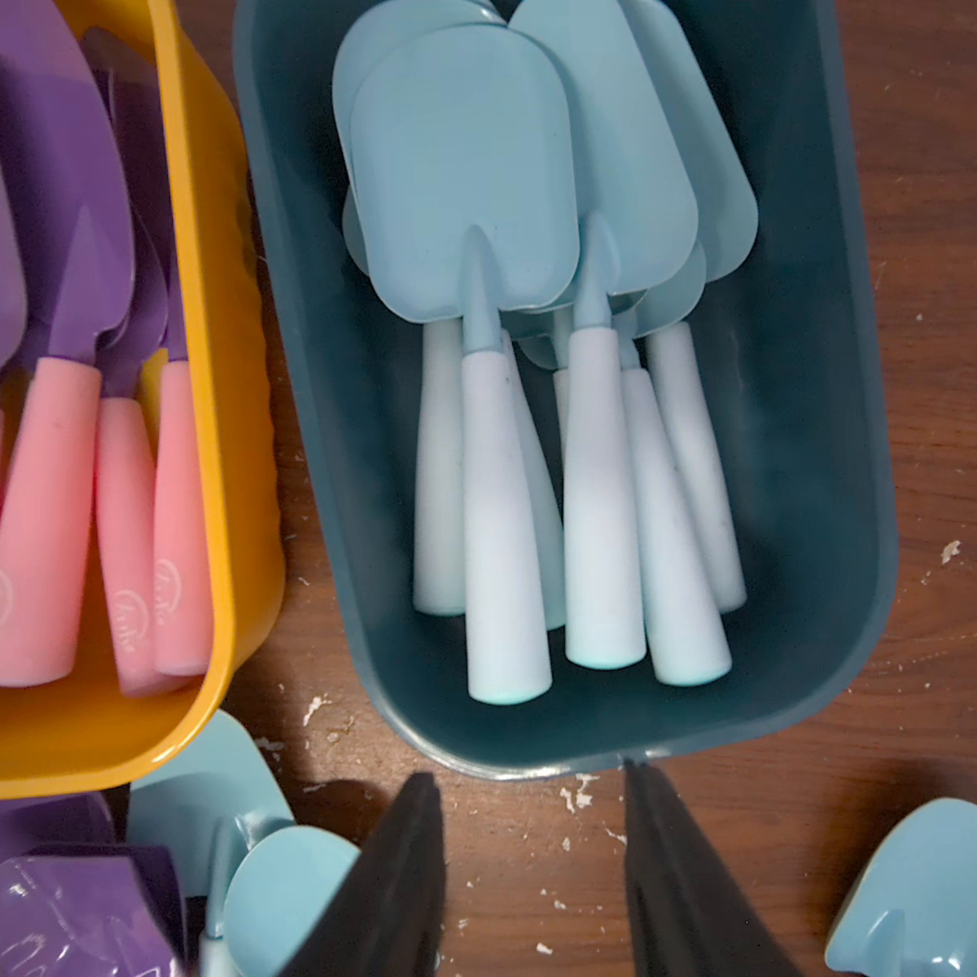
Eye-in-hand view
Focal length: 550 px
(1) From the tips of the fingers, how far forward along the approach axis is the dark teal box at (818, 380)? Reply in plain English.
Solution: Looking down the gripper's axis, the fingertips are behind the dark teal box at (818, 380) by 0.120 m.
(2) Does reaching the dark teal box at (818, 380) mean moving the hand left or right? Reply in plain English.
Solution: To grasp the dark teal box at (818, 380), the jaws have to slide right.
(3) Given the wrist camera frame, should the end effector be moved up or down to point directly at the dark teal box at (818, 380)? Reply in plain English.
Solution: Going by the hand-eye camera, the hand must shift toward the dark teal box at (818, 380) up.
